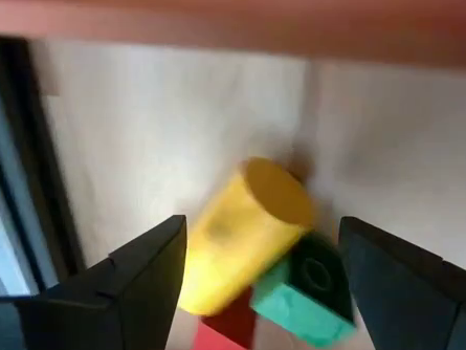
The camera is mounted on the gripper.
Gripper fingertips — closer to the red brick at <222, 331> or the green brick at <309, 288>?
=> green brick
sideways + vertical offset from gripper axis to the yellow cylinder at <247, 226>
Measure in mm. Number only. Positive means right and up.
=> (-6, 5)
